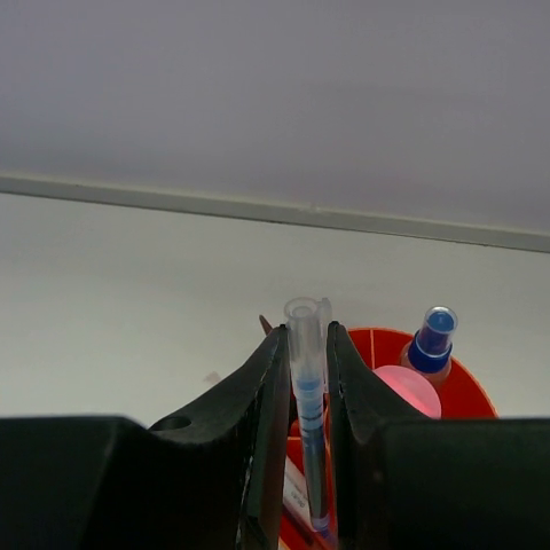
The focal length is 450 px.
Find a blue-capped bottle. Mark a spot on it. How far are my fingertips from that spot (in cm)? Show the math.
Where the fingertips would meet: pixel (309, 336), depth ≈ 14.9 cm
Blue-capped bottle: pixel (426, 354), depth ≈ 24.7 cm
Forward = object depth − fingertip depth = 24.7 − 14.9 = 9.8 cm
Right of the fingertips ≈ 6.0 cm
Down from the fingertips ≈ 2.2 cm
Total distance = √(forward² + right² + down²) = √(9.8² + 6.0² + 2.2²) = 11.7 cm
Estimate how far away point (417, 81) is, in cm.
38.6
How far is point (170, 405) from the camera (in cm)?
36.6
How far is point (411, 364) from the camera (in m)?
0.26
